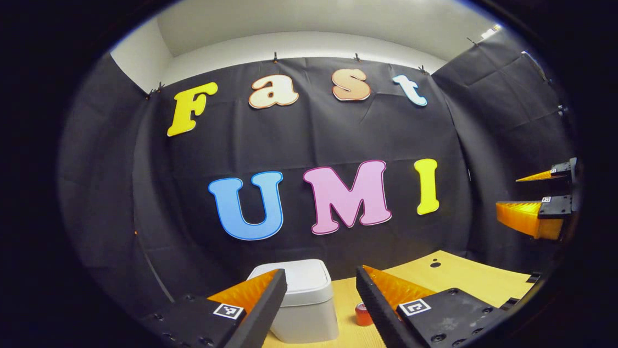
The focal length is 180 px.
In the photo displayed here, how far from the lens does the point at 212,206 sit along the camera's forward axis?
685mm

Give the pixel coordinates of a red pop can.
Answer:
(362, 313)

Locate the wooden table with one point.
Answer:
(462, 280)

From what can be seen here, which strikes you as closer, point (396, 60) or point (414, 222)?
point (414, 222)

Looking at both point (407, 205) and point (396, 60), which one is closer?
point (407, 205)

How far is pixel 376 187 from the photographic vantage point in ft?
2.40

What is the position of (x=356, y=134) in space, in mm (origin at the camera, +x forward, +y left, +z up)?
(773, -216, 207)

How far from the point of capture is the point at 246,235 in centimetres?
68.7

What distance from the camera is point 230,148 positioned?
28.53 inches

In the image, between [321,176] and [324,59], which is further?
[324,59]

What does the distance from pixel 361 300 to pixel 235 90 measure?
4.150 ft

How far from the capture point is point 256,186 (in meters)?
0.71

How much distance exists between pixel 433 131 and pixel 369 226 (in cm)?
70.9

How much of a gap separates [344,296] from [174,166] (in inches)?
40.71

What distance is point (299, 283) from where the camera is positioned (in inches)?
12.57

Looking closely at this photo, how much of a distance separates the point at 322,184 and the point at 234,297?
0.65m

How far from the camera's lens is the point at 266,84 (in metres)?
0.80

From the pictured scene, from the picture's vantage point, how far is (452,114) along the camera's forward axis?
79.8 cm

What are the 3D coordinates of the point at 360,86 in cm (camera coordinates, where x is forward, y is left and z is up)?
(83.0, -27.4, 55.1)

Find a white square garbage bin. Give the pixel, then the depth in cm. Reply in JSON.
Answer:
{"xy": [306, 303], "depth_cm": 27.9}
